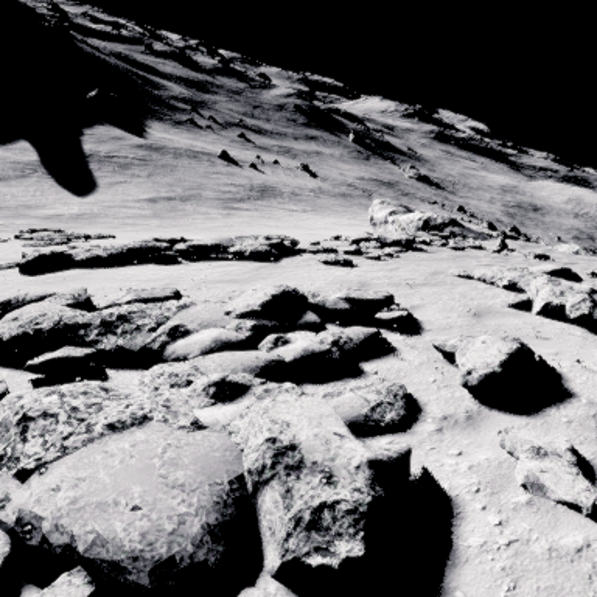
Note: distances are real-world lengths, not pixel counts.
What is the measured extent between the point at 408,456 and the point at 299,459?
0.82m

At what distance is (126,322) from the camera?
7193 millimetres

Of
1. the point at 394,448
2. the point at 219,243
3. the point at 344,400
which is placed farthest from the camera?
the point at 219,243

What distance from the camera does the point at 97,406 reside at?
4.34 metres

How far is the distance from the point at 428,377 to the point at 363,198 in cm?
6208

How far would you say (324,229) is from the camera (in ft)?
120

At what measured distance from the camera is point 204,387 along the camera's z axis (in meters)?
4.74

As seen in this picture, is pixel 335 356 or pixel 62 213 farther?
pixel 62 213

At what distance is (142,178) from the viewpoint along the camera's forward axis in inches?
1883

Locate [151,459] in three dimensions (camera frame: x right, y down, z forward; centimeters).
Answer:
(-103, 113, 357)

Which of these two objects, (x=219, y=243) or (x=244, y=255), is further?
(x=219, y=243)

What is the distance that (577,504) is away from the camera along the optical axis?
10.6 ft

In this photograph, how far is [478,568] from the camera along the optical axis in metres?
2.88

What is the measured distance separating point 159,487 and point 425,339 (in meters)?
4.65

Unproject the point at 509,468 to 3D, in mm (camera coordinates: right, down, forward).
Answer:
(1629, 1309, 3782)

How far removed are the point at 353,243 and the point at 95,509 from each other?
16.3 m

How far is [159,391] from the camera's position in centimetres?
482

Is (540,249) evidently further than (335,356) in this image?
Yes

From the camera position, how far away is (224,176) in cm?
5508

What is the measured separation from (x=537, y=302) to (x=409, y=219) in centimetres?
2393

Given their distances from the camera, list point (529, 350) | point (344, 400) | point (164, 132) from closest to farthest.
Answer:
1. point (344, 400)
2. point (529, 350)
3. point (164, 132)

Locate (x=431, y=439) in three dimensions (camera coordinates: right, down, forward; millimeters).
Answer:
(1165, 1223, 4302)

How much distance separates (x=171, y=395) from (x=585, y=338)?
5.63 meters
